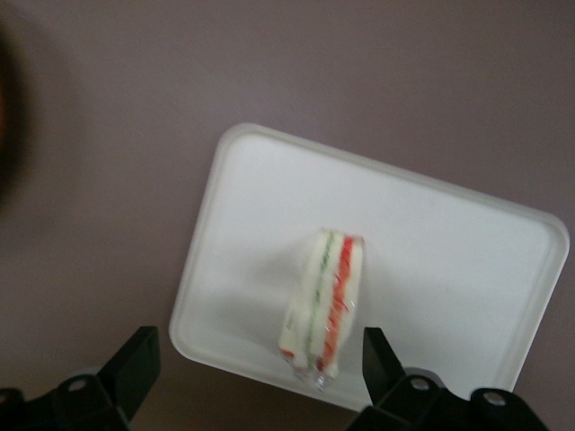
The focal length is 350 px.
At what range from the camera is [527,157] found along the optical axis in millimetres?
361

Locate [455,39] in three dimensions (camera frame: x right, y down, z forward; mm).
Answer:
(168, -184, 353)

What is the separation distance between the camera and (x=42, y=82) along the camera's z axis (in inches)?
14.69

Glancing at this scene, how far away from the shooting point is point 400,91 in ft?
1.18

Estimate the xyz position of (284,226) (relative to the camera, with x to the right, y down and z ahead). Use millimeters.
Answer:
(-6, 7, 378)

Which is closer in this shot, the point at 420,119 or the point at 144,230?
the point at 420,119

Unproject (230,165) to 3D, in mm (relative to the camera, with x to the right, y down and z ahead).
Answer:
(-64, -58, 373)

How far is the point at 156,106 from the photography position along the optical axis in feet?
1.22

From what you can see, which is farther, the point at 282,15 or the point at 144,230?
the point at 144,230

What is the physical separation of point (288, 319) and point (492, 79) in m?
0.33

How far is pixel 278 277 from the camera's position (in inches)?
15.10

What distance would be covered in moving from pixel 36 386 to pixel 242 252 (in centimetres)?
29.6

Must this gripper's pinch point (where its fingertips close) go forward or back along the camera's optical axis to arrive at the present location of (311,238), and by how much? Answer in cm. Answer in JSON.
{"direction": "forward", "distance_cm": 21.4}

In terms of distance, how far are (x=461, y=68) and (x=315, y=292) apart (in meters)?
0.27

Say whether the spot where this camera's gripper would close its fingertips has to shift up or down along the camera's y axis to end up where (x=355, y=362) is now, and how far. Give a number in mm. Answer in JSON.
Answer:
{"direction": "down", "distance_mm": 107}

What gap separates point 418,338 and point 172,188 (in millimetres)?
317

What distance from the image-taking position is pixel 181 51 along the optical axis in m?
0.36

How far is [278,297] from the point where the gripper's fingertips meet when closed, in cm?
22.5

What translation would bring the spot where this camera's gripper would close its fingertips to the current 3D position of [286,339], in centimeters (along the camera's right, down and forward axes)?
(0.8, 7.0, 19.3)

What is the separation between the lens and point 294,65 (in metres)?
0.36

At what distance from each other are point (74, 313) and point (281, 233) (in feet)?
0.85

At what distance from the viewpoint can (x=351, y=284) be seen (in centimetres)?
35.8

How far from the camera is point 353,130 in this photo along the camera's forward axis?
0.37m

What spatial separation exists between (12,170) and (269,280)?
31.1 centimetres
